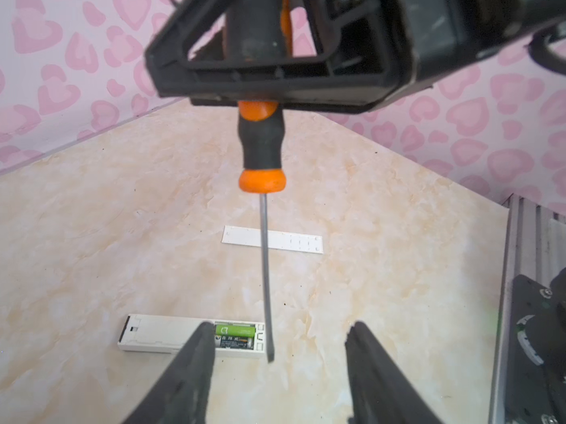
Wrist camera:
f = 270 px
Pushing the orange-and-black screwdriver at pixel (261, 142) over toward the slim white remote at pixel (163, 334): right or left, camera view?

Left

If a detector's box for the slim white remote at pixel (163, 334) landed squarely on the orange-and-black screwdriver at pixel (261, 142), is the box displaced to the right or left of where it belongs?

Right

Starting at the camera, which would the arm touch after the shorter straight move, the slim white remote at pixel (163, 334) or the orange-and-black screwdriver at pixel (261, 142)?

The orange-and-black screwdriver

